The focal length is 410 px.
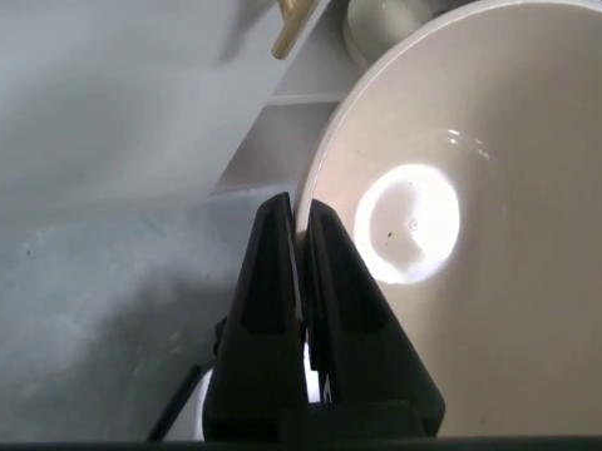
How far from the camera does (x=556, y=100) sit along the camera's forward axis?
0.149 meters

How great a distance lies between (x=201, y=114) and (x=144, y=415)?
541mm

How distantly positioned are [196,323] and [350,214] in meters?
0.635

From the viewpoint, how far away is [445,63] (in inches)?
5.24

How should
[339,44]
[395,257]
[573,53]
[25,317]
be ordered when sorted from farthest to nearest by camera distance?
[25,317], [339,44], [395,257], [573,53]

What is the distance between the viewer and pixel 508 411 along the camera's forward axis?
0.150 meters

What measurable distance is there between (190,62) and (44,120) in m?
0.125

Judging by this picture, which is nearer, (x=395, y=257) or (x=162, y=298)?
(x=395, y=257)

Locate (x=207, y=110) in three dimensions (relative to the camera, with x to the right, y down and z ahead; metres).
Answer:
(-0.086, -0.106, 0.371)

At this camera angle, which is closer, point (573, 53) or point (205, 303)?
point (573, 53)

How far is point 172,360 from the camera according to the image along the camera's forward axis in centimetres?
70.1

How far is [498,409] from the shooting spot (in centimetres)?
15.1

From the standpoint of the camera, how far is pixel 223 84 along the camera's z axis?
1.102 feet

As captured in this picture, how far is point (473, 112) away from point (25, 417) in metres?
0.742

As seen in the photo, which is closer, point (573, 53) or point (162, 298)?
point (573, 53)

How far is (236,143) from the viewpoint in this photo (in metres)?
0.472

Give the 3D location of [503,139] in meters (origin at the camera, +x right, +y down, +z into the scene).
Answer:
(0.079, -0.034, 0.167)

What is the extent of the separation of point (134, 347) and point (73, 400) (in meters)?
0.123

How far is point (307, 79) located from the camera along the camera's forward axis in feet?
1.469

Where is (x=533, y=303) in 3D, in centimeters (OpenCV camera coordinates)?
(9.3, 3.1, 16.9)

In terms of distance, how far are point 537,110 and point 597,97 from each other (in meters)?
0.017

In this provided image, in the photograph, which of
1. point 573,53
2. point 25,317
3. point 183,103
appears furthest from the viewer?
point 25,317

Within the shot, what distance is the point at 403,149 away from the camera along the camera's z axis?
0.162 m
